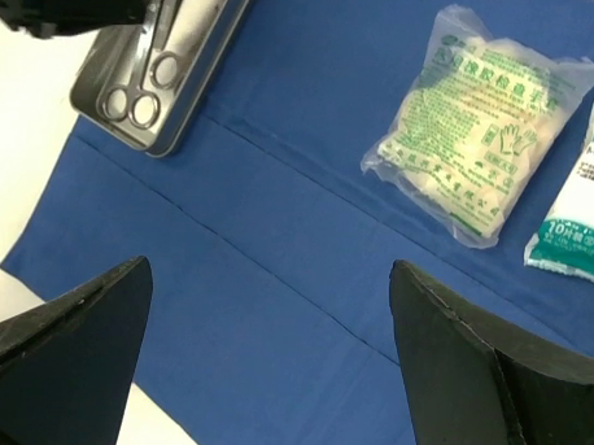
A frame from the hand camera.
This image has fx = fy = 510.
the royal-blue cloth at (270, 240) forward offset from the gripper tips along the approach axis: 119 mm
